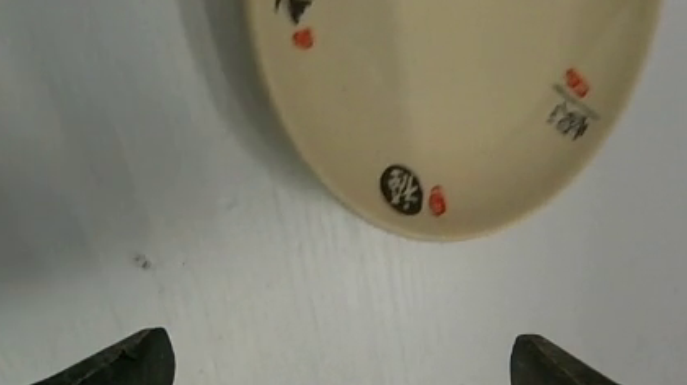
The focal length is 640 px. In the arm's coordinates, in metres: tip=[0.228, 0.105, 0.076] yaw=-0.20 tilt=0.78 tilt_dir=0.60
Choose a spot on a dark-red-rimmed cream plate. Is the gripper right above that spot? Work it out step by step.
Dark-red-rimmed cream plate: at (451, 26)
Going straight down, the gripper lands at: (240, 276)
Gap right in the picture ≈ 0.069 m
Gap up in the picture ≈ 0.070 m
Picture right, in the arm's axes = (cos(yaw), sin(yaw)) = (cos(-0.20), sin(-0.20)) = (0.980, -0.199)
Picture up, in the arm's axes = (-sin(yaw), cos(yaw)) = (0.199, 0.980)
Move = gap right × picture right + gap up × picture up = 0.069 × (0.980, -0.199) + 0.070 × (0.199, 0.980) = (0.082, 0.055) m
New position = tip + move = (0.228, 0.105) + (0.082, 0.055) = (0.310, 0.160) m
Length of the move = √(0.082² + 0.055²) = 0.099 m
Lined up (within 0.02 m)? 0.099 ≥ 0.02, so no
